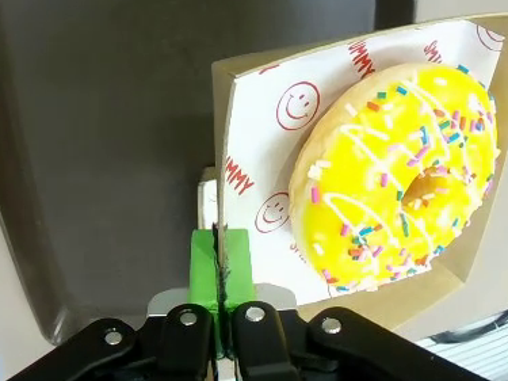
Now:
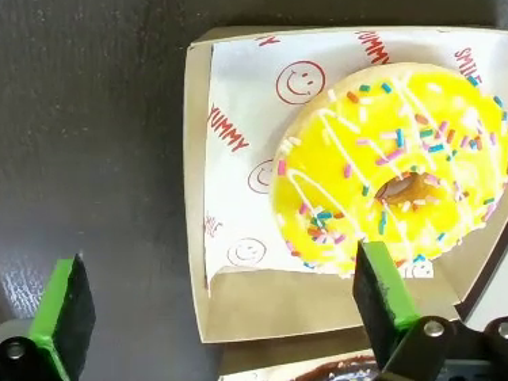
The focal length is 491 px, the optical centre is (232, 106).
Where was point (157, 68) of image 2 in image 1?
out of view
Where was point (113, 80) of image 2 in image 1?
out of view
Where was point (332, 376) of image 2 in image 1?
hidden
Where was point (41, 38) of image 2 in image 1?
out of view
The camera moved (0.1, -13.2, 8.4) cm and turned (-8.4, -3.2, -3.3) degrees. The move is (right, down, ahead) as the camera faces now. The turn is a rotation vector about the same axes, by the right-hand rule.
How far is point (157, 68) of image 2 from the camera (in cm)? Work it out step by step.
Match in image 1: out of view, so can't triangulate
Depth by eye ≈ 17.3 cm
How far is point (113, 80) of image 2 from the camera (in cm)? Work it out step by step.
Match in image 1: out of view, so can't triangulate
Depth by eye ≈ 17.4 cm
